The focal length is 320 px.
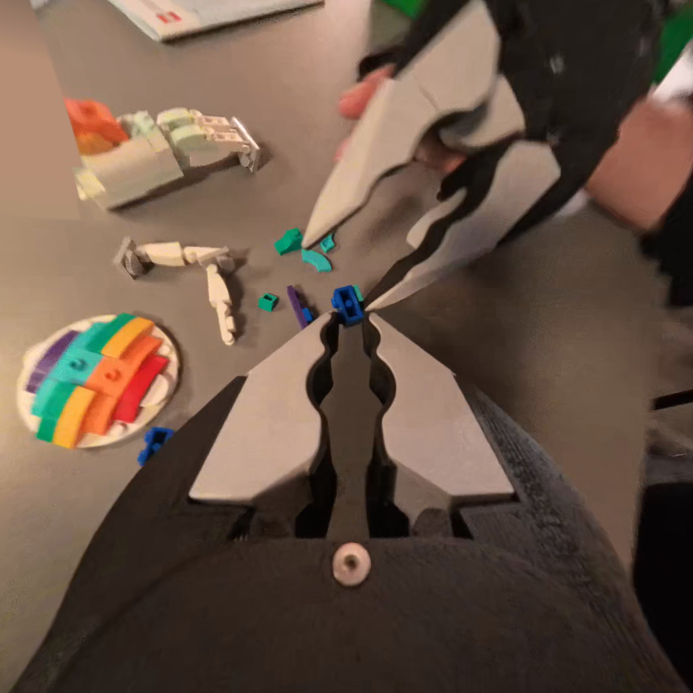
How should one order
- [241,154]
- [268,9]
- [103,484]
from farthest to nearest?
[268,9]
[241,154]
[103,484]

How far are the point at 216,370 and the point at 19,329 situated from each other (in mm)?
95

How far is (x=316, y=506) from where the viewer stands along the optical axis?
14.5cm

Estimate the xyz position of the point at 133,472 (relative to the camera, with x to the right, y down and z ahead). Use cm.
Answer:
(-9.2, 5.5, 14.1)

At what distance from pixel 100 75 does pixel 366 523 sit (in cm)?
34.6

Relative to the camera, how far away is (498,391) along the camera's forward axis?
17.9cm

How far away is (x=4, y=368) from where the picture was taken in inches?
5.95

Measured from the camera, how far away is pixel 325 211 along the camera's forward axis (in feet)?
0.404

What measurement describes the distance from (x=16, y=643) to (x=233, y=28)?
1.364ft

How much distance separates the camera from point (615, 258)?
0.764ft

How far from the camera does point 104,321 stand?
161mm

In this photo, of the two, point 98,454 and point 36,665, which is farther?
point 98,454

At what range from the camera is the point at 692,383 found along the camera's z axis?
45.56 inches

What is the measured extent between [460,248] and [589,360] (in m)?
0.130

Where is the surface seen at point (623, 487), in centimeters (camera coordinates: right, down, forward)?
(15.0, 7.6, 16.7)

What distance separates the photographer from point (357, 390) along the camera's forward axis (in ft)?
0.555

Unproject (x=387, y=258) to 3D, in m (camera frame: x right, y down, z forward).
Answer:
(0.027, -0.058, 0.206)

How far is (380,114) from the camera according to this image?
0.112m

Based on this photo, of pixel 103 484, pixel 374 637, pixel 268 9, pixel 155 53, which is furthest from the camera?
pixel 268 9

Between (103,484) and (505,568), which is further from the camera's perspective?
(103,484)

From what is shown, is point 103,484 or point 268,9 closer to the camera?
point 103,484

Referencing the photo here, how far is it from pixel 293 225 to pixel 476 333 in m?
0.134

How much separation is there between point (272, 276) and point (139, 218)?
0.086 meters
